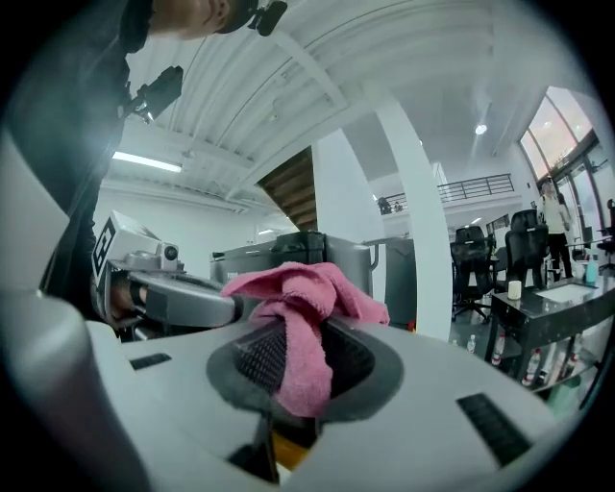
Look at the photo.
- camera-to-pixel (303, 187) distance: 2.73 m
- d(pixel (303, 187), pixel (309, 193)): 0.21 m
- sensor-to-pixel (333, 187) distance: 1.83 m
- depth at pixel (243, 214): 3.92 m
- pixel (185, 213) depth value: 2.72 m
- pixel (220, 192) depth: 3.14 m
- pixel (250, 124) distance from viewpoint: 1.56 m
